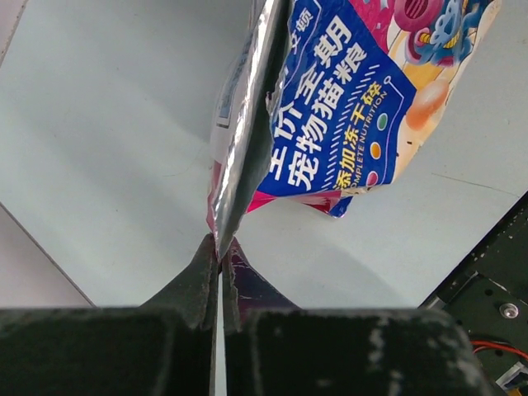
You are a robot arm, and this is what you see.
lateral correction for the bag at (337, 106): right
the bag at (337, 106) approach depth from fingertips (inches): 3
